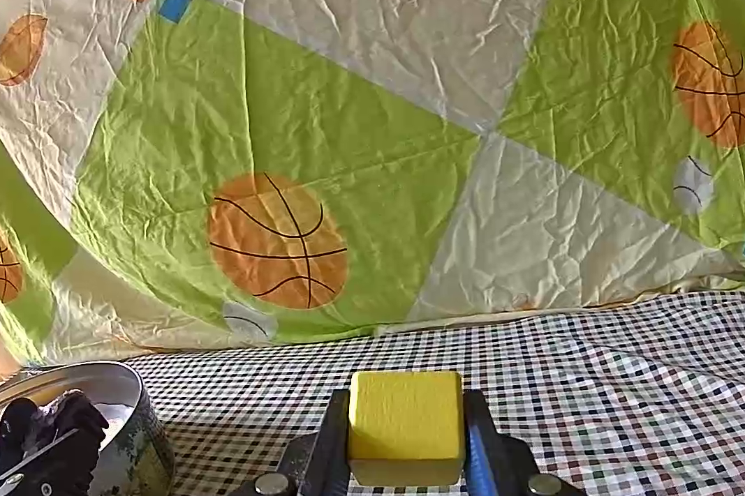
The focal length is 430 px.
If the image is split into two equal columns numbered 0 and 1 from the right, which holds the checkered cloth at (726, 404), column 1 or column 0?
Answer:
Column 0.
Would the centre of the photo get closer to the checkered cloth at (726, 404) if the checkered cloth at (726, 404) were nudged slightly rightward?
Answer:
No.
